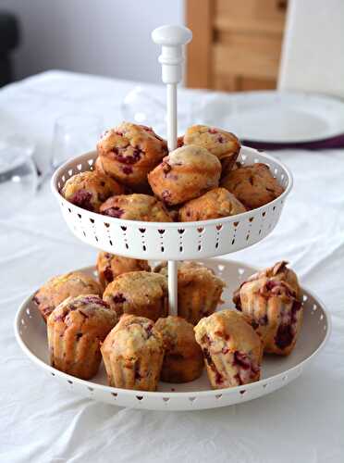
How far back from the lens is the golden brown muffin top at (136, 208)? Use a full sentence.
The camera is separated from the golden brown muffin top at (136, 208) by 94.9 centimetres.
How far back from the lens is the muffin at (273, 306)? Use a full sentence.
The camera is separated from the muffin at (273, 306) by 100.9 centimetres.
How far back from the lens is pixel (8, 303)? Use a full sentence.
The camera is separated from pixel (8, 303) by 118.4 centimetres.
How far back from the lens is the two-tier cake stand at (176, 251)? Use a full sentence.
The camera is separated from the two-tier cake stand at (176, 251) by 93.6 centimetres.
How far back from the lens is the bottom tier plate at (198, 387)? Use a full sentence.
The camera is separated from the bottom tier plate at (198, 387) by 99.8 centimetres.
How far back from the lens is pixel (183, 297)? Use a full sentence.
The camera is separated from pixel (183, 297) by 105.8 centimetres.
